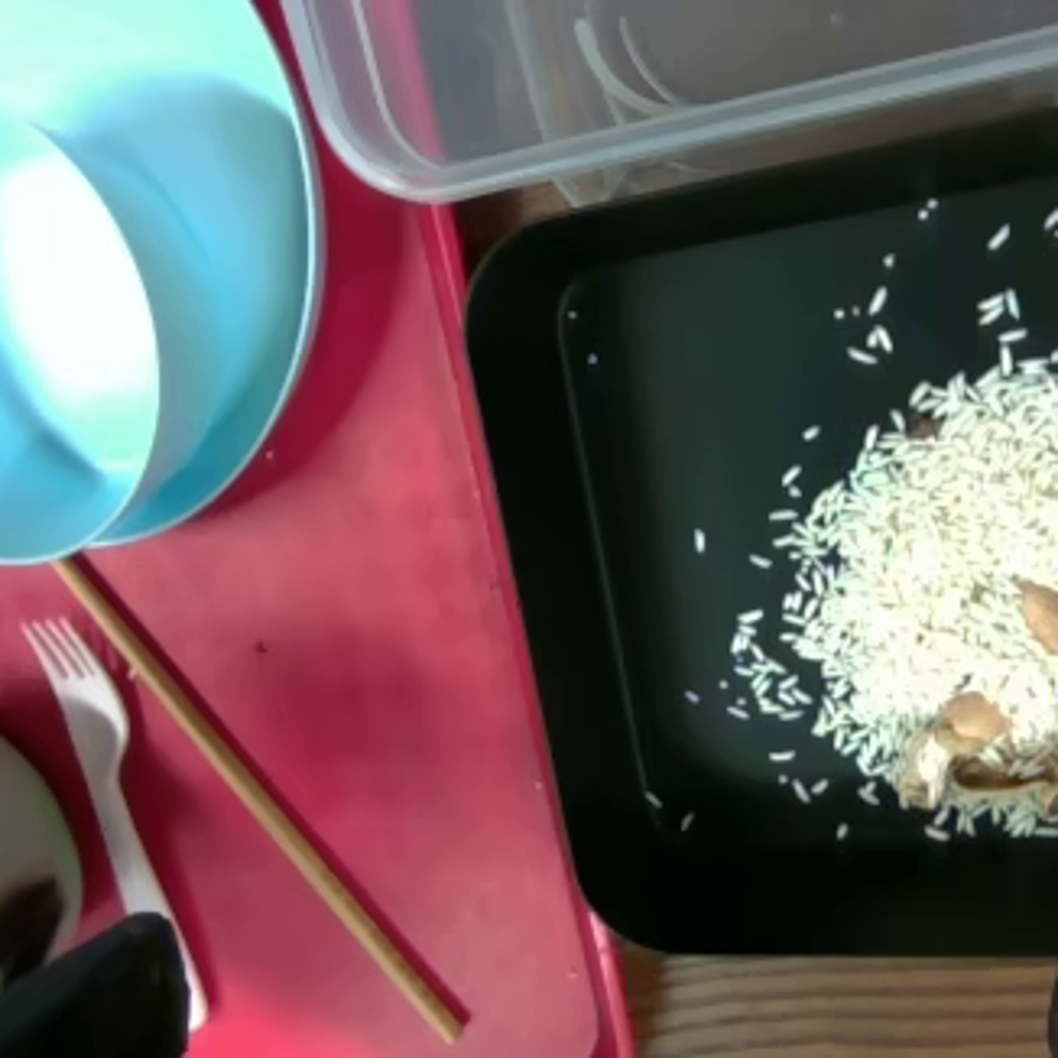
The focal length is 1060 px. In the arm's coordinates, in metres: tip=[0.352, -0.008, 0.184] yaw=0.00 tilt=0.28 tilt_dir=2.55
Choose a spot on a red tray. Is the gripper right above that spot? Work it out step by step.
Red tray: at (319, 598)
Spot straight below the gripper: (793, 526)
Error right in the image: about -0.140 m
Error up in the image: about -0.032 m
Image right, in the arm's axes = (cos(yaw), sin(yaw)) = (cos(0.00), sin(0.00)) = (1.000, 0.000)
Image up, in the arm's axes = (-sin(yaw), cos(yaw)) = (0.000, 1.000)
Move = error right * image right + error up * image up = -0.140 * (1.000, 0.000) + (-0.032) * (0.000, 1.000) = (-0.140, -0.032) m
Target = tip + move = (0.352, -0.008) + (-0.140, -0.032) = (0.212, -0.040) m
Length of the move = sqrt((-0.140)^2 + (-0.032)^2) = 0.144 m
Lined up (within 0.02 m)? 0.144 >= 0.02, so no
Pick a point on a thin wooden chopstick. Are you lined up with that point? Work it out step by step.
Thin wooden chopstick: at (290, 842)
Spot straight below the gripper: (793, 526)
Error right in the image: about -0.157 m
Error up in the image: about -0.117 m
Image right, in the arm's axes = (cos(yaw), sin(yaw)) = (cos(0.00), sin(0.00)) = (1.000, 0.000)
Image up, in the arm's axes = (-sin(yaw), cos(yaw)) = (0.000, 1.000)
Move = error right * image right + error up * image up = -0.157 * (1.000, 0.000) + (-0.117) * (0.000, 1.000) = (-0.157, -0.117) m
Target = tip + move = (0.352, -0.008) + (-0.157, -0.117) = (0.195, -0.125) m
Length of the move = sqrt((-0.157)^2 + (-0.117)^2) = 0.196 m
Lined up (within 0.02 m)? 0.196 >= 0.02, so no
